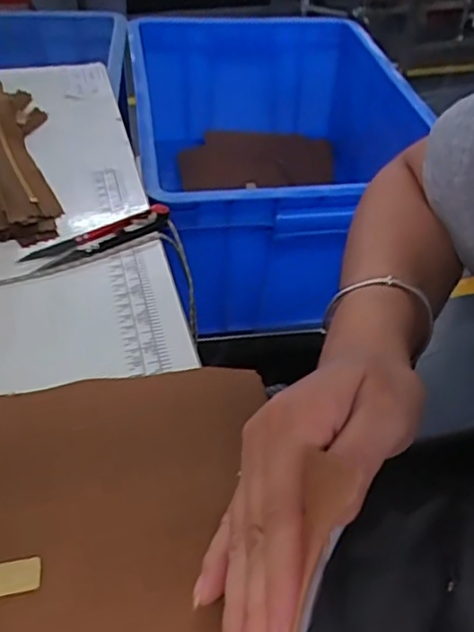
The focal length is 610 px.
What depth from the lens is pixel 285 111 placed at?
3.386 ft

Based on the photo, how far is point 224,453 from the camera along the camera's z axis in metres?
0.297

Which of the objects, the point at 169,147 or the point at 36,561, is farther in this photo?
the point at 169,147

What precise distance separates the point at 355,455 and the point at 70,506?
0.133 m

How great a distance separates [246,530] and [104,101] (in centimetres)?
48.9

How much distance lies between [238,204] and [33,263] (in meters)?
0.254

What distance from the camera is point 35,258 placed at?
0.407 meters

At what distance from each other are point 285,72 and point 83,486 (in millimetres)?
866

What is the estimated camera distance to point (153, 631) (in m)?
0.232

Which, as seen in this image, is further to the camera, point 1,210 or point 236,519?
point 1,210

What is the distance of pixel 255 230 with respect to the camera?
2.084ft

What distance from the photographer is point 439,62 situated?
2.493m

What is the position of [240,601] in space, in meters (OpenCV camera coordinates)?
(0.001, 0.105, 0.219)

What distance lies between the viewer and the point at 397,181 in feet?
1.372

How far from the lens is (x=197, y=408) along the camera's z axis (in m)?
0.321

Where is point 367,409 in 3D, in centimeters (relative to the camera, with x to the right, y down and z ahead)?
(5.2, 3.7, 23.7)

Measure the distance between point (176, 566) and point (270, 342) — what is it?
0.513 metres

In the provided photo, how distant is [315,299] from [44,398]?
0.451 meters

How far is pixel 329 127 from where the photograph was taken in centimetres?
104.3

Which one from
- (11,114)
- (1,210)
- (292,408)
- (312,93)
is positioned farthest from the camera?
(312,93)

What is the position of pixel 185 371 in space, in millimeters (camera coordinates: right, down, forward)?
(-29, 31, 342)

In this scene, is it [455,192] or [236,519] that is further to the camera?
[455,192]

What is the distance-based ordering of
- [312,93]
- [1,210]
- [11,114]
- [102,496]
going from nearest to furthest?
[102,496], [1,210], [11,114], [312,93]
